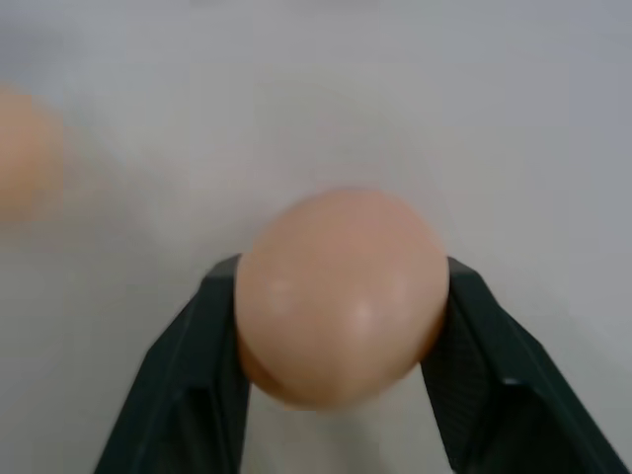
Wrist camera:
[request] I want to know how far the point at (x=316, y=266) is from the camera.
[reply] 6.4 centimetres
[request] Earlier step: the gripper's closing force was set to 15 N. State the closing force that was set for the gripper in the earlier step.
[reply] The gripper's closing force was set to 15 N.
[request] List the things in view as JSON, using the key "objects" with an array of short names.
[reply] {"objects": ["pinkish-brown egg-like object", "blurry orange-tan rounded object", "black gripper fingers", "pale grey surface"]}
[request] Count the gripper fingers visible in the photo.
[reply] Two fingers
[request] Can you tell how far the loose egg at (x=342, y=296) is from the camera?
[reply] 6.2 centimetres
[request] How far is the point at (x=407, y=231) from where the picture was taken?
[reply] 7.1 centimetres
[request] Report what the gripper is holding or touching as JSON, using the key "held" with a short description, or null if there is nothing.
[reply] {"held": "pinkish-brown egg-like object"}
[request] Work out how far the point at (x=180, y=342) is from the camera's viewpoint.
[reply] 6.2 centimetres
